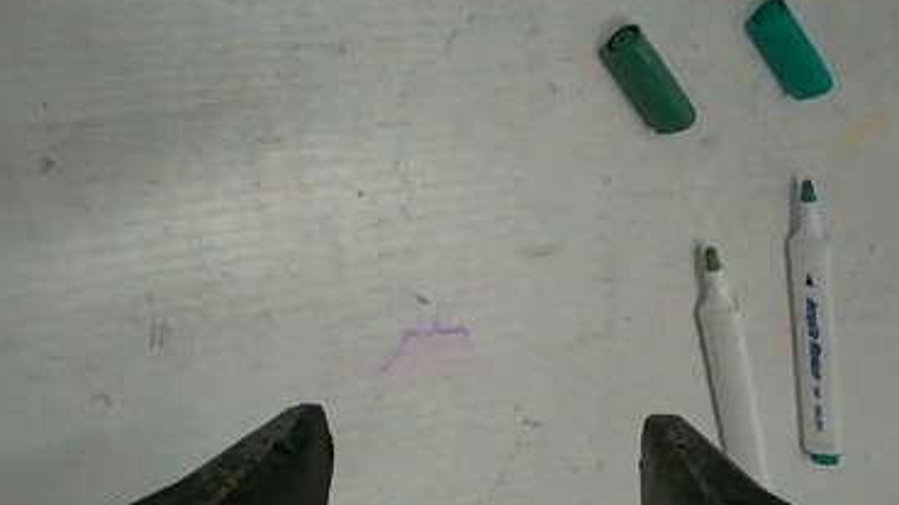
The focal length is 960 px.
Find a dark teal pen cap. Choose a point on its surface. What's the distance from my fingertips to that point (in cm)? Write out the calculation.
Where the fingertips would meet: at (480, 434), depth ≈ 14.9 cm
Dark teal pen cap: at (773, 30), depth ≈ 26.5 cm
Forward = object depth - fingertip depth = 26.5 - 14.9 = 11.6 cm
Right of the fingertips ≈ 7.7 cm
Down from the fingertips ≈ -9.9 cm
Total distance = √(forward² + right² + down²) = √(11.6² + 7.7² + (-9.9)²) = 17.1 cm
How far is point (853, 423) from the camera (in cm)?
36.2
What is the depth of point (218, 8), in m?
0.202
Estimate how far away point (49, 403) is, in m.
0.215
